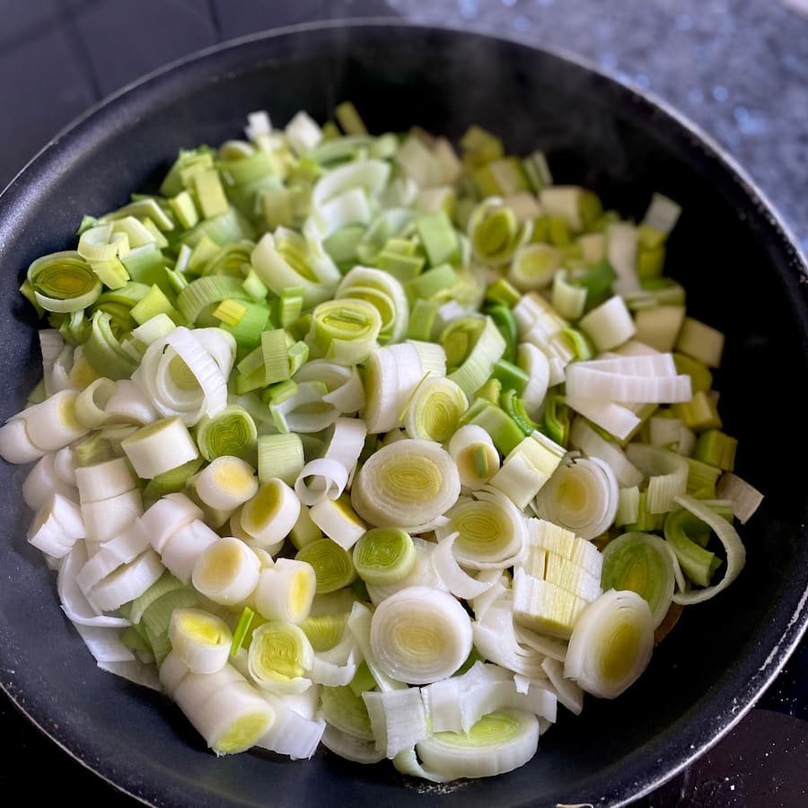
Measured side to side, is the sliced leek round @ x=610, y=643 larger than 1 centimeter?
1) No
2) Yes
Answer:
2
What's the real length of the white leek slice @ x=625, y=386, longest dimension?
1) 8.1 centimeters
2) 3.7 centimeters
Answer:
2
The white leek slice @ x=625, y=386 and the sliced leek round @ x=610, y=643: distance?
1) 7.7 centimeters
2) 1.7 centimeters
3) 3.7 centimeters
Answer:
1
